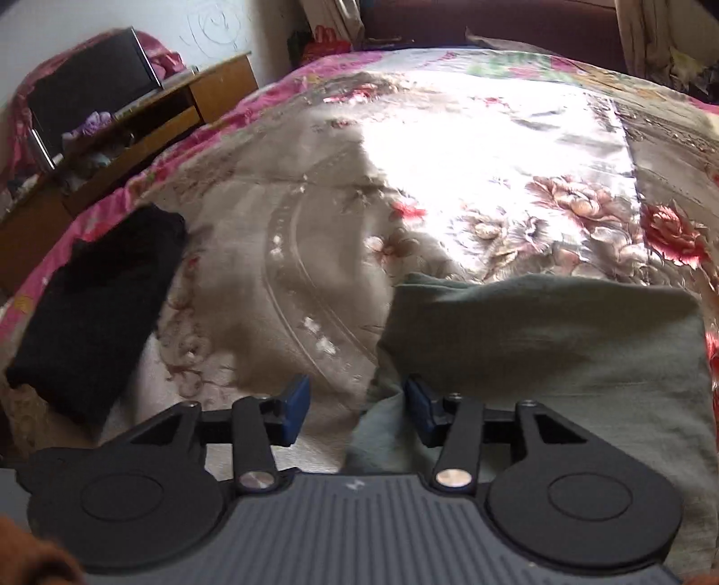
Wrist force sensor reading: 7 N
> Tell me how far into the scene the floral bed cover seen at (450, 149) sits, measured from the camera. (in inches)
13.7
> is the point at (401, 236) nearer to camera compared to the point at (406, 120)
yep
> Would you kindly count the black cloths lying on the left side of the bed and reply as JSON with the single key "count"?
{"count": 1}
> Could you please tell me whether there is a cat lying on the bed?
No, there is no cat on the bed.
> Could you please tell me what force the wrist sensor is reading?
It reads 7 N.
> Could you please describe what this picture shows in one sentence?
A black two-fingered gripper with blue tips is held over a bed with a shiny floral cover, on which a greyish-green cloth and a black cloth are lying, with a wooden desk and a dark screen in the background.
